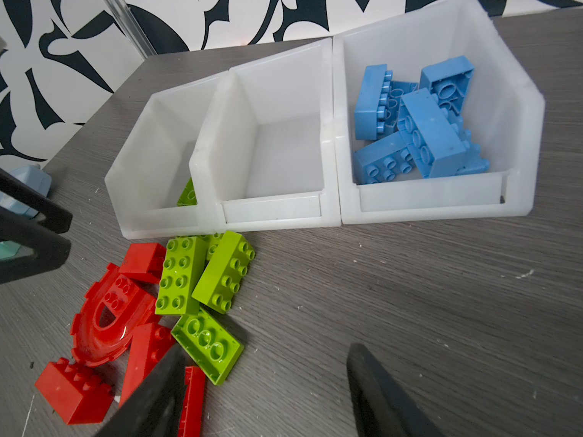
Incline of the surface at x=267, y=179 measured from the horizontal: 1°
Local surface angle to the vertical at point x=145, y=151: 1°
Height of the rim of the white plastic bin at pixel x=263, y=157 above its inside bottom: 0.08 meters
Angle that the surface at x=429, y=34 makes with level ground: 90°
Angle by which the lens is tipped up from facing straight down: 35°
